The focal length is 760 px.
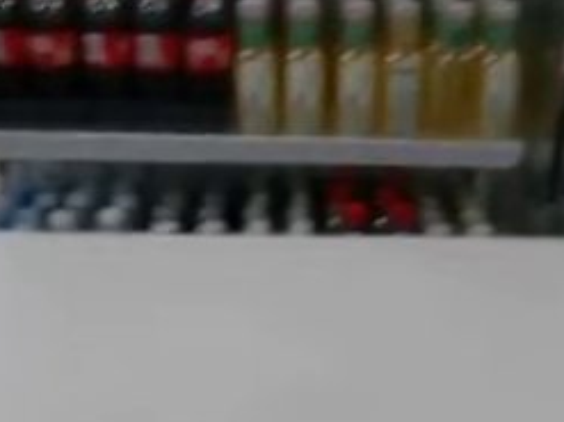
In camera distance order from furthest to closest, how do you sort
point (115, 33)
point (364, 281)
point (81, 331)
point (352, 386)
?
point (115, 33)
point (364, 281)
point (81, 331)
point (352, 386)

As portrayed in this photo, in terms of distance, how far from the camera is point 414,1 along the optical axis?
45.43 inches

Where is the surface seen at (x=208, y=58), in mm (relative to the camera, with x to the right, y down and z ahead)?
(-99, -213, 1102)

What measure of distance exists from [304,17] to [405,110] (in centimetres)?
19.7

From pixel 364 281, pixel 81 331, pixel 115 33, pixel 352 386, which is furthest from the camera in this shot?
pixel 115 33

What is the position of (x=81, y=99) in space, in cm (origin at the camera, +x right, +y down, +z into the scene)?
(-28.6, -15.8, 113.7)

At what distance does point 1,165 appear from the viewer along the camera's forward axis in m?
1.400

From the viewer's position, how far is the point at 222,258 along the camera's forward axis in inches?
23.12

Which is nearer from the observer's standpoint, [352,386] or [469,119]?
[352,386]

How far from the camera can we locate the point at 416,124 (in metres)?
1.132

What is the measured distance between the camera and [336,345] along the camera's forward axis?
474 mm

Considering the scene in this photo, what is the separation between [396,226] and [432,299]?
0.650 meters

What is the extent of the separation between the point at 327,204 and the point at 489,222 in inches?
10.65

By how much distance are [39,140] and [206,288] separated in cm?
66.1

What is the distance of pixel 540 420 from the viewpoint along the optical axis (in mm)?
402

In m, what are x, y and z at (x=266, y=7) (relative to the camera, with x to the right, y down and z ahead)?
(-0.019, -0.285, 1.103)

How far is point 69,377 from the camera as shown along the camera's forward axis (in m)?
0.444

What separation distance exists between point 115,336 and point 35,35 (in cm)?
72.3

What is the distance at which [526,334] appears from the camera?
48.7 centimetres

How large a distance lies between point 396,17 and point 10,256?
698 millimetres

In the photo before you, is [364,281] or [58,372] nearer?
[58,372]

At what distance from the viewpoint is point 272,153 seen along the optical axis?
1122 mm
